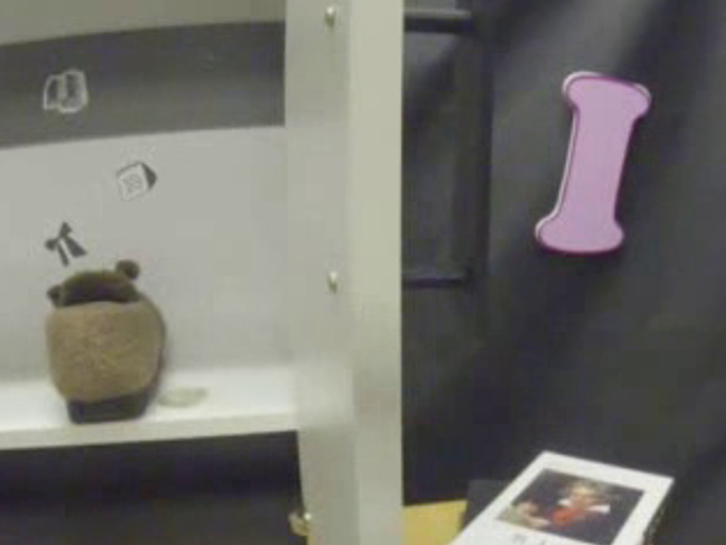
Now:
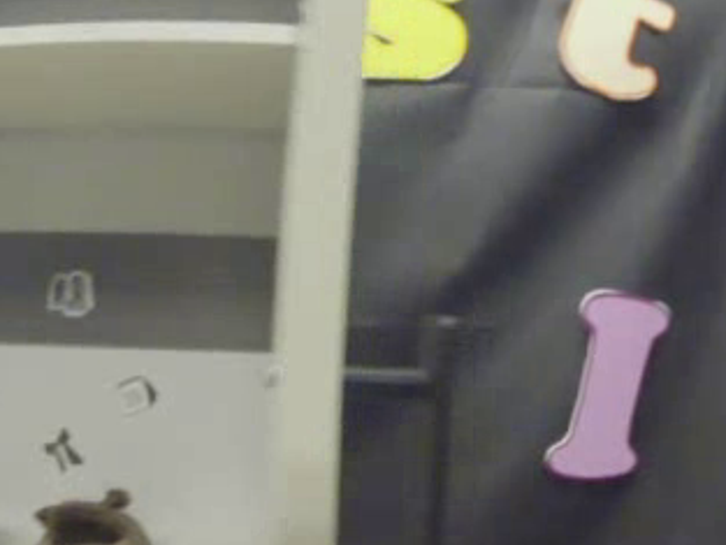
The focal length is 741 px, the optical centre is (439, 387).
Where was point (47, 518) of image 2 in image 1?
[59, 293]
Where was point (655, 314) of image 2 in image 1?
[635, 96]
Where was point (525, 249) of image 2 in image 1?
[506, 38]
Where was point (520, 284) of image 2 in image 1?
[503, 69]
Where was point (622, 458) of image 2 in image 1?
[610, 233]
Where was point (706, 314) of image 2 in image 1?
[685, 100]
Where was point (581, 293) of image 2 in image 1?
[563, 75]
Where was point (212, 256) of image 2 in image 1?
[208, 43]
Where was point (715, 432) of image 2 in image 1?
[699, 217]
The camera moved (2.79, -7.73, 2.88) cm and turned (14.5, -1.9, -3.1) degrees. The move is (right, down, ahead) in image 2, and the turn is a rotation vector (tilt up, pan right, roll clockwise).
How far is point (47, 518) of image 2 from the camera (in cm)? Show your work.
Same point in image 1: (59, 293)
Lens distortion: too large to triangulate
Depth ≈ 49.5 cm
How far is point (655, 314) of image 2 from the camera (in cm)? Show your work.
Same point in image 1: (635, 96)
Lens distortion: too large to triangulate
Depth ≈ 105.5 cm
